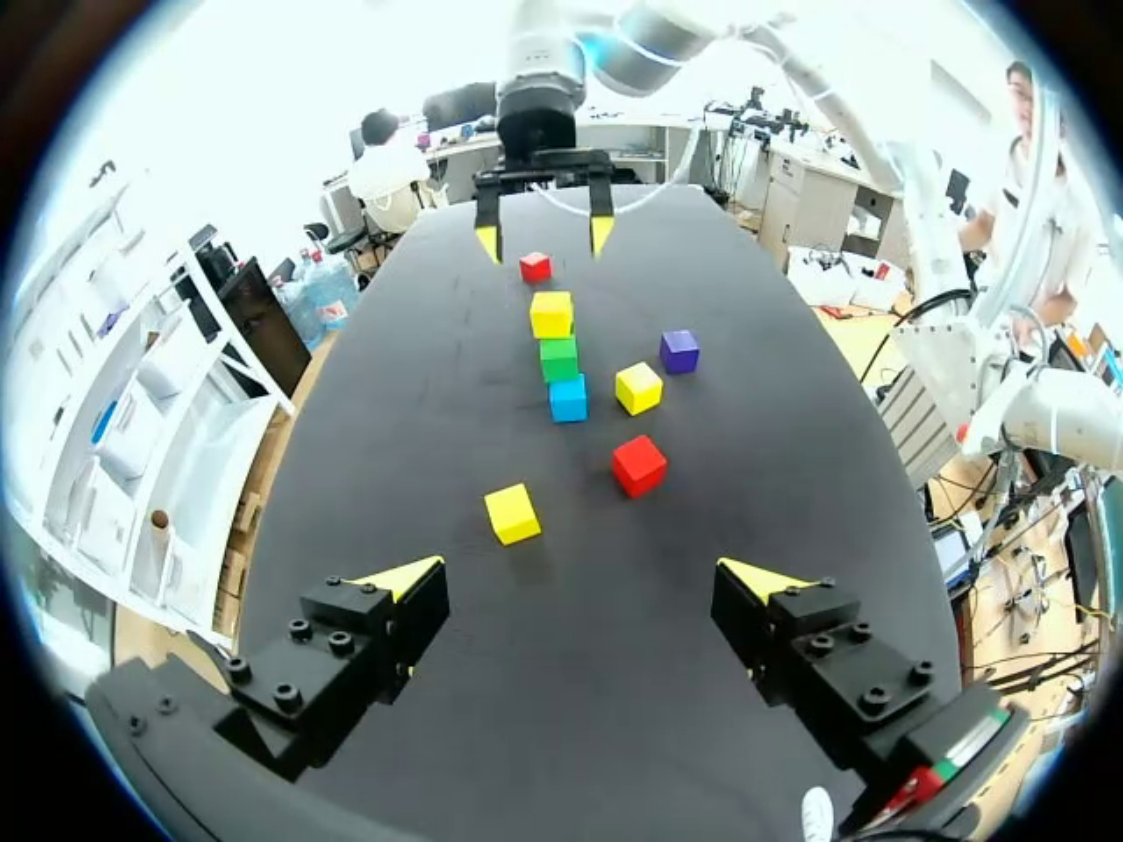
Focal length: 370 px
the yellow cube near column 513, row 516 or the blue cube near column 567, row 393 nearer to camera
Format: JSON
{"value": "yellow cube"}
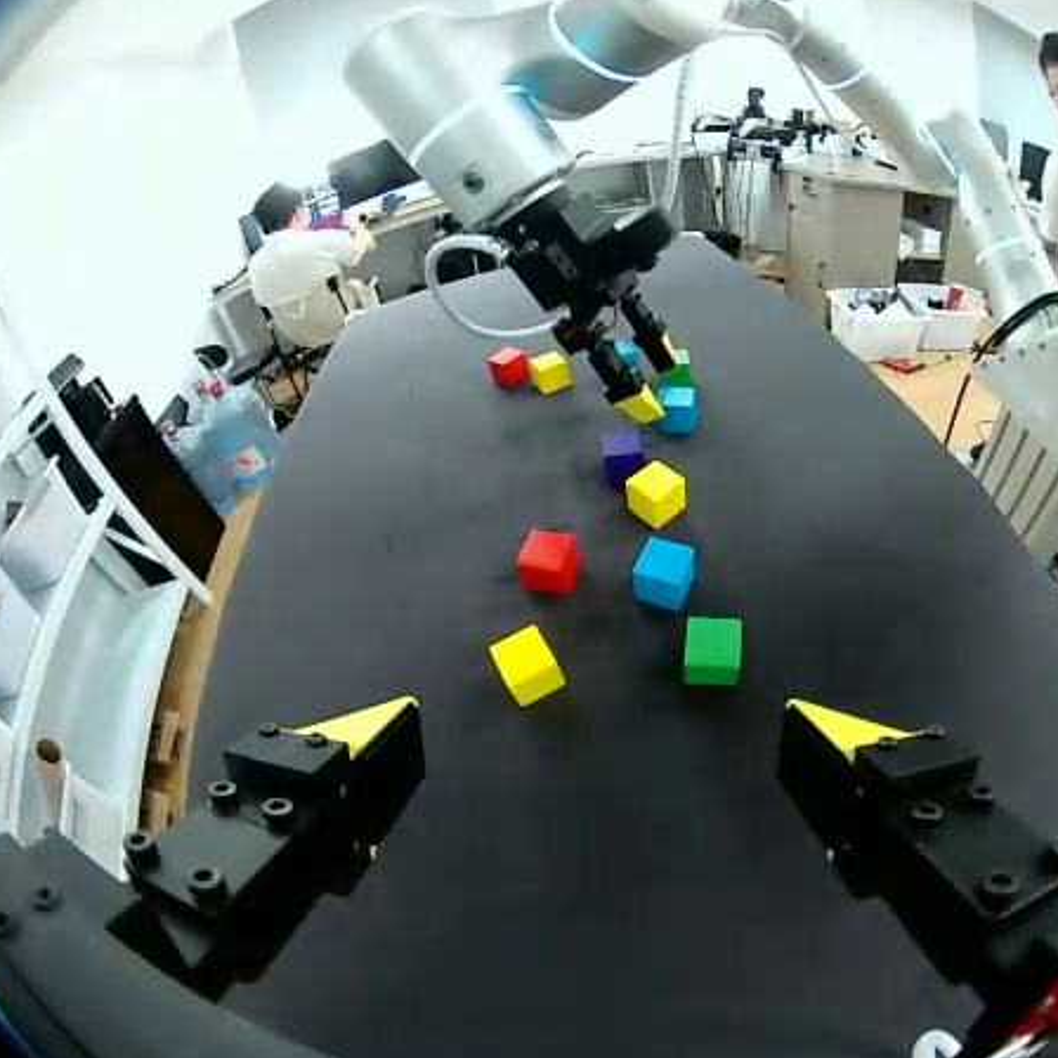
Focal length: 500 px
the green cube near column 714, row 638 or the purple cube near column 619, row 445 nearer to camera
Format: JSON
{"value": "green cube"}
